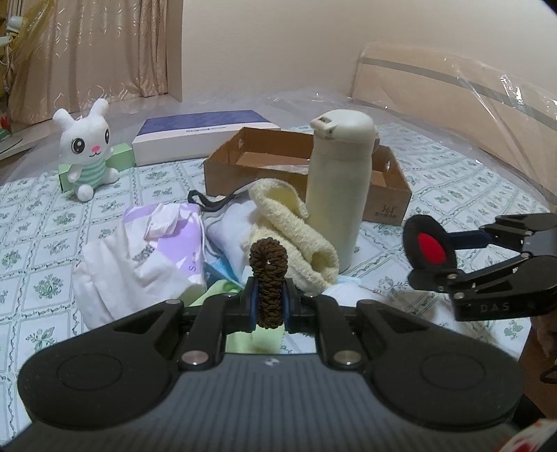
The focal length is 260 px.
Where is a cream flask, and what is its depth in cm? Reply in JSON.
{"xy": [338, 188], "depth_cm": 24.2}
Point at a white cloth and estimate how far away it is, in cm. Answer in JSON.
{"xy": [111, 275], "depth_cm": 16.5}
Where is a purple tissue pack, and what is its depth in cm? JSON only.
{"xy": [174, 240], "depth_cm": 23.4}
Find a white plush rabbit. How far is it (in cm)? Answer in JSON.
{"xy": [87, 146], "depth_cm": 37.2}
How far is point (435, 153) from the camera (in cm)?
77.5
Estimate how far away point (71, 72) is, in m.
1.247
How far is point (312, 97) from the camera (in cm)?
138.9
